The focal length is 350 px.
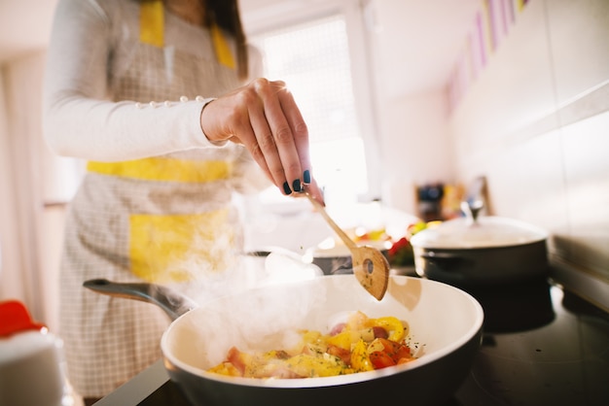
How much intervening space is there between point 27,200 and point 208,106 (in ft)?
11.7

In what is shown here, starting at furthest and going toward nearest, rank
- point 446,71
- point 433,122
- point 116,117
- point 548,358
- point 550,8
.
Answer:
point 433,122
point 446,71
point 550,8
point 116,117
point 548,358

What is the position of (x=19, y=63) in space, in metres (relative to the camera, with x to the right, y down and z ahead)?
(-2.56, -1.25, 3.13)

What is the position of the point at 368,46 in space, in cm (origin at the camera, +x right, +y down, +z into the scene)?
(46, -113, 250)

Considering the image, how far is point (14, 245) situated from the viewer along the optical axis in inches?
123

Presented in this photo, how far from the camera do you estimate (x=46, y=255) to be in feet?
10.3

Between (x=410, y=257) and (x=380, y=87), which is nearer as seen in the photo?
(x=410, y=257)

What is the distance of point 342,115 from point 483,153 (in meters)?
1.03

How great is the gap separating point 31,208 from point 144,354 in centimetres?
311

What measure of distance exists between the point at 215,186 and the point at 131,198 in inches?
9.3

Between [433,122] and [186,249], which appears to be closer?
[186,249]

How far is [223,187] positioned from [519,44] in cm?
107

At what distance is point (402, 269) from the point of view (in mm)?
1114

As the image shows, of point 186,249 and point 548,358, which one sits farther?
point 186,249

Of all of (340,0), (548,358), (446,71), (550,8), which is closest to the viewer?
(548,358)

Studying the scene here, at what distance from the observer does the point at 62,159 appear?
3146 millimetres

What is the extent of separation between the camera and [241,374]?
467mm

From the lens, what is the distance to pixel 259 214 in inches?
108

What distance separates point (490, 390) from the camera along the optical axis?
41 cm

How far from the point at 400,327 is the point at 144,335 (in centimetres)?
69

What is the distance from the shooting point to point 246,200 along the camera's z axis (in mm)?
2723

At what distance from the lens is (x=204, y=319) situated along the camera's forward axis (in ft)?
1.68

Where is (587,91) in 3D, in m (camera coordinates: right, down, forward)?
(0.59, -0.23, 0.73)
